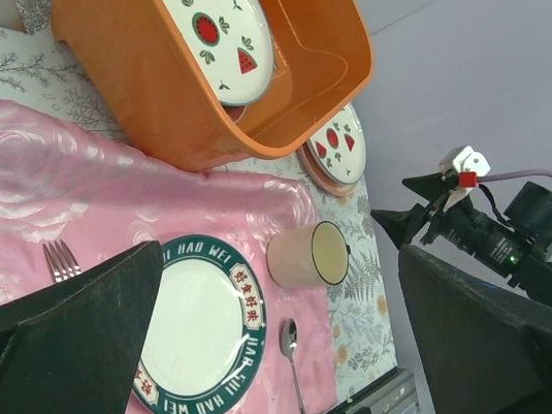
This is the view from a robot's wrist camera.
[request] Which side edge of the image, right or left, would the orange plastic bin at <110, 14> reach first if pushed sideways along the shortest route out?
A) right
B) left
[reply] B) left
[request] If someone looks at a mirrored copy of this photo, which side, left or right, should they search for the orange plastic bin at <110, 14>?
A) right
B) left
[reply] A) right
